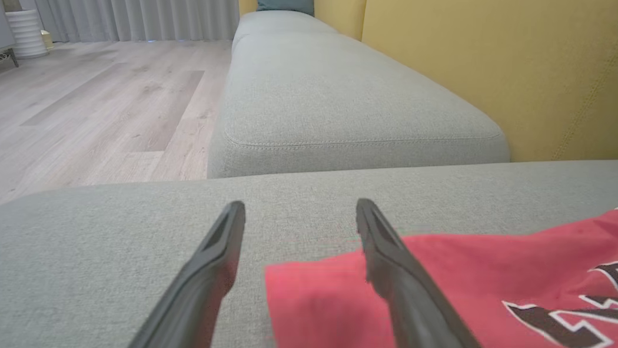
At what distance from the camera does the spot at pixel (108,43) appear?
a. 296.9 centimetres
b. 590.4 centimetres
a.
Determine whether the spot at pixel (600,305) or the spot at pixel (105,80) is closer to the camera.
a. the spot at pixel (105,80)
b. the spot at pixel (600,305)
b.
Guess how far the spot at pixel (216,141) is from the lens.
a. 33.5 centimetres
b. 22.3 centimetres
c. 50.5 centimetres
c.
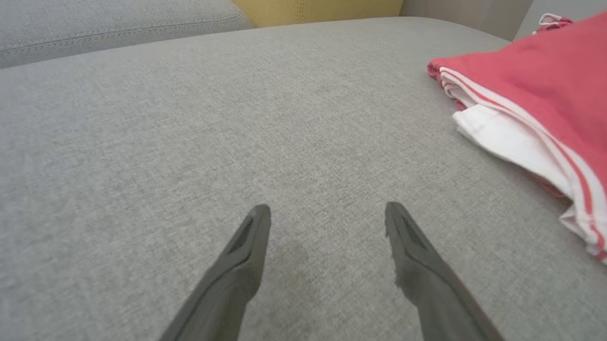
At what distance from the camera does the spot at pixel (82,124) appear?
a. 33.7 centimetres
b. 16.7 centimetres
b.
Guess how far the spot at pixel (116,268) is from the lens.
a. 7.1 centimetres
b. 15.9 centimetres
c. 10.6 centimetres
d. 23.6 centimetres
c.
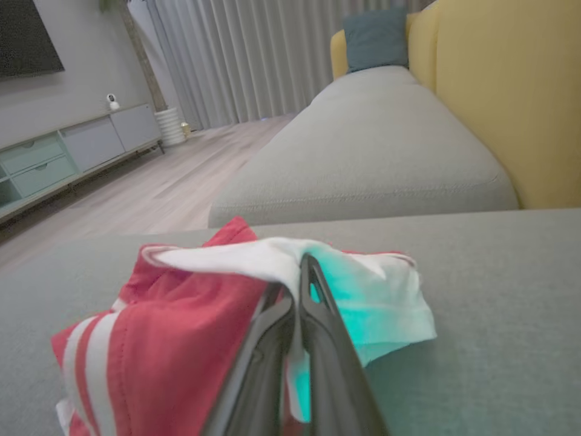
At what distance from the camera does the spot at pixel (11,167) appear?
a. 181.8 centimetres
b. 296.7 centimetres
a.
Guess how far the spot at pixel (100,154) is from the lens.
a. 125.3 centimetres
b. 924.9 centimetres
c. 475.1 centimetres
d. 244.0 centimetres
d.
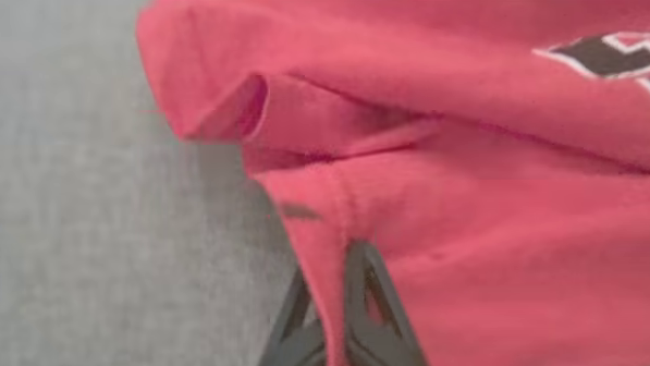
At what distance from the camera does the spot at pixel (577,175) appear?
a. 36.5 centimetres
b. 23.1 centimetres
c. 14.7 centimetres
c.
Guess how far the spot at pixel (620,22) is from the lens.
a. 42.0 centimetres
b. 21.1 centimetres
b.
